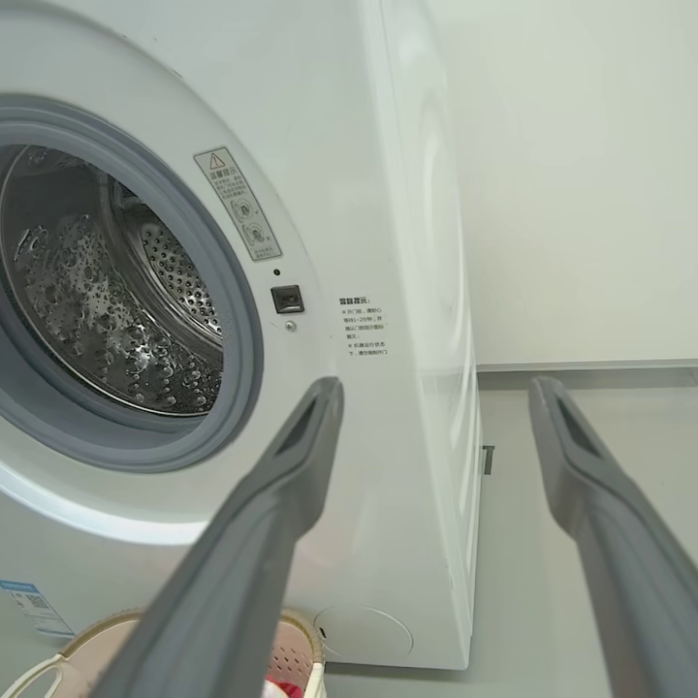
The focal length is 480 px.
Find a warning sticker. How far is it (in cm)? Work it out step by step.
Position in the image: (364, 321)
Edge pixels: (360, 296), (369, 357)
Size in pixels = sqrt((369 - 360)**2 + (357 - 296)**2) = 62 px
Real size ~ 4.1 cm
Distance from the camera = focal length * real size / size in pixels = 480 * 4.1 / 62 = 31.7 cm
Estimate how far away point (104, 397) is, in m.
0.46
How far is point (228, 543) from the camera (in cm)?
6.4
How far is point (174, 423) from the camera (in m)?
0.44
